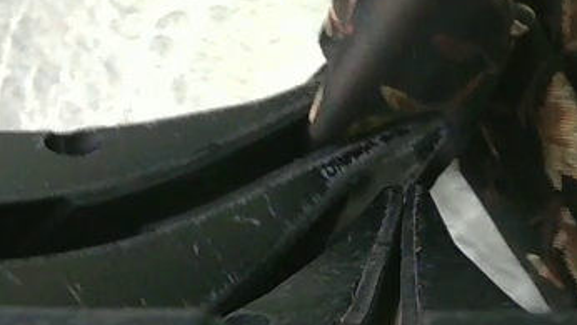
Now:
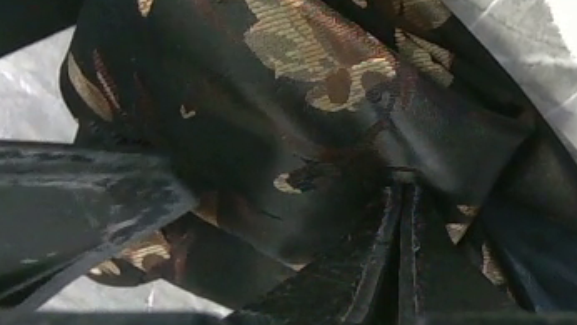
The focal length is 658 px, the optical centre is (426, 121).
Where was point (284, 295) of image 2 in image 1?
on the gripper
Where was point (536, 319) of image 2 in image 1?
on the gripper
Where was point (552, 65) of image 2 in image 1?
out of view
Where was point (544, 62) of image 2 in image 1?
out of view
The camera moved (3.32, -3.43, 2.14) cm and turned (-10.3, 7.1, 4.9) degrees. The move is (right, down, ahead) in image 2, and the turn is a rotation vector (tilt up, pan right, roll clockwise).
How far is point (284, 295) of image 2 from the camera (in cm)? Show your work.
Match in image 1: it moves with the camera, so can't triangulate
Depth by eye: about 8.6 cm
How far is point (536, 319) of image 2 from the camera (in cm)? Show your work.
Match in image 1: it moves with the camera, so can't triangulate
Depth by eye: about 3.4 cm
